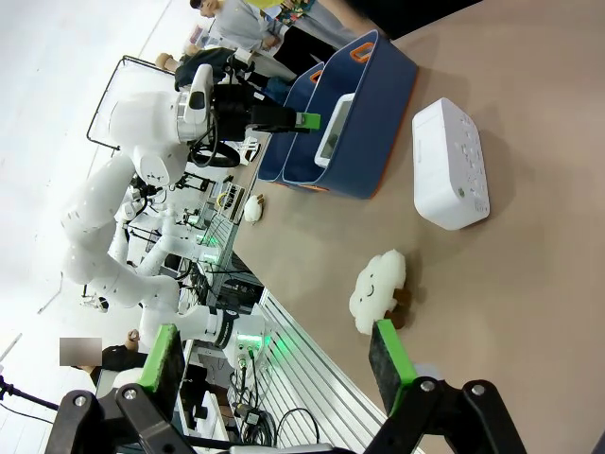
1. Between point (535,65) and point (408,371), what's the distance, in metres?
Close to 0.38 m.
2. 2 m — is point (64,78) closer than that to the camera?
no
3. From where this photo was taken, how far away is point (18,142), in metres?
3.34 m from the camera.
4. In this image, is point (355,200) over 0.81 m away from the camera?
no
5. What's the depth to point (20,332), in metres?
It's about 3.46 m away.
6. Which of point (29,189) and point (535,65) is at the front, depth-wise?
Should be point (535,65).
7. What is the Euclidean distance between point (20,332) and point (64,78), in metres?
About 3.53 m, straight-line.
